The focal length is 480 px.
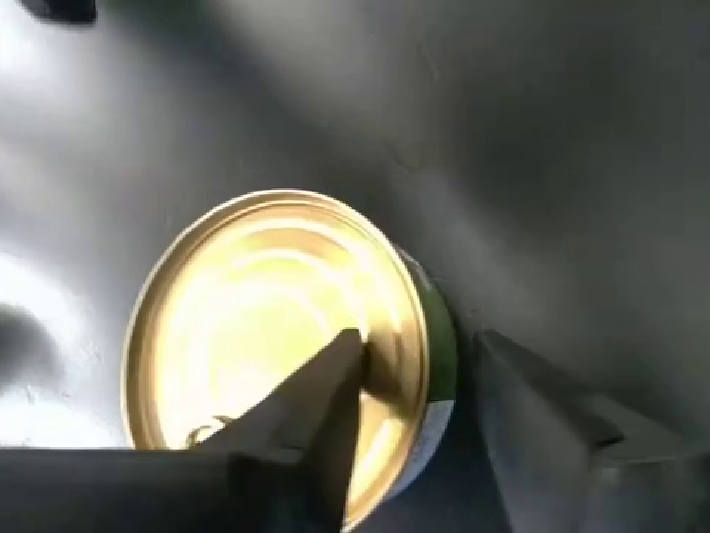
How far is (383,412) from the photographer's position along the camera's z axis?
99 mm

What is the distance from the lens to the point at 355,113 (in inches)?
5.48

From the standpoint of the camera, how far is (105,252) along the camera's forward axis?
6.70 inches

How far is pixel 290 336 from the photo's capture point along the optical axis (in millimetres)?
111

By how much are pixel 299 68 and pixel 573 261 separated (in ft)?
0.328

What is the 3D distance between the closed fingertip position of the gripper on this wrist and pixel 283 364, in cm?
3.2

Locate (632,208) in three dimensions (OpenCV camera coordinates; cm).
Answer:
(6.3, -1.3, 10.5)

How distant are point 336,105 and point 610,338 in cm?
9.7

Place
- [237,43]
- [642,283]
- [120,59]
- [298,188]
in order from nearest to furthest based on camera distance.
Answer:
[642,283], [298,188], [237,43], [120,59]

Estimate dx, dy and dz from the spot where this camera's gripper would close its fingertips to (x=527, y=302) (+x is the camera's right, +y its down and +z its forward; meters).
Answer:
(0.024, -0.012, 0.002)

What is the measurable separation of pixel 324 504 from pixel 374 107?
106mm

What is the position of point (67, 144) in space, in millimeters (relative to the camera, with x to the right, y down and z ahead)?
(-110, -47, 189)

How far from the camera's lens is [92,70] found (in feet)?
0.627

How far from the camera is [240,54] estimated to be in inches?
6.35

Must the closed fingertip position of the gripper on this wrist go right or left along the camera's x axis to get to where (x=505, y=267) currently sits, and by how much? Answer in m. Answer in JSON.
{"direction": "right", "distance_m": 0.020}

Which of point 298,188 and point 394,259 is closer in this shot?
point 394,259

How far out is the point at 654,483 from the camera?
4.7 cm

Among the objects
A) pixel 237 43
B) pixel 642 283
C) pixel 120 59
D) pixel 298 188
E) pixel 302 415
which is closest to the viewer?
pixel 302 415

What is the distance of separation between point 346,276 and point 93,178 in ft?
0.404

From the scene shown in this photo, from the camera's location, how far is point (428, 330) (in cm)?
10.0

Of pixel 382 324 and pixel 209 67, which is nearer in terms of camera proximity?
pixel 382 324

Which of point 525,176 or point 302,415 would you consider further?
point 525,176

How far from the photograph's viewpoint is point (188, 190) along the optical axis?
16.0cm

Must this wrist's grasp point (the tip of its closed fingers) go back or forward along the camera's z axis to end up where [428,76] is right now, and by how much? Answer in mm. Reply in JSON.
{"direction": "forward", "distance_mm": 23}

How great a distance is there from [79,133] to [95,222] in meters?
0.039

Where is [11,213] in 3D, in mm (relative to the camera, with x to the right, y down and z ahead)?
(-136, -21, 196)
